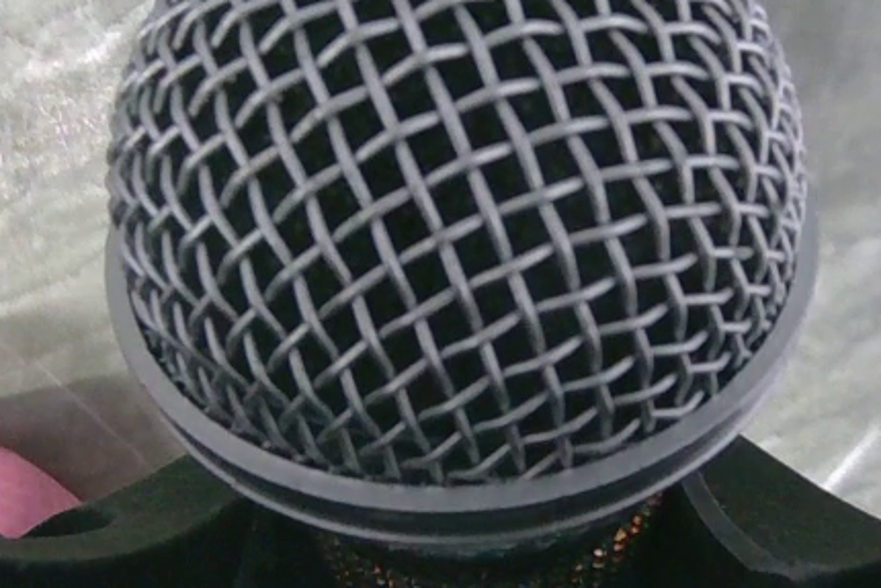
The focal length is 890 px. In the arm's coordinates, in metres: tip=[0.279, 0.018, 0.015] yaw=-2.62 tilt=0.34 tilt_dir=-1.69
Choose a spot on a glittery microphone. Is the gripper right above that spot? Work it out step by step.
Glittery microphone: at (464, 269)
Where the gripper would land: (502, 357)
Offset right in the picture ~ -0.011 m
Offset up in the picture ~ 0.063 m
Picture right, in the arm's axes = (cos(yaw), sin(yaw)) = (cos(-2.62), sin(-2.62)) = (-0.867, -0.498)
Picture up, in the arm's axes = (-sin(yaw), cos(yaw)) = (0.498, -0.867)
Move = offset right * picture right + offset up * picture up = -0.011 * (-0.867, -0.498) + 0.063 * (0.498, -0.867) = (0.041, -0.049) m
Target = tip + move = (0.279, 0.018) + (0.041, -0.049) = (0.320, -0.031) m
Distance to move = sqrt(0.041**2 + (-0.049)**2) = 0.064 m
Lined up (within 0.02 m)? 0.064 >= 0.02, so no
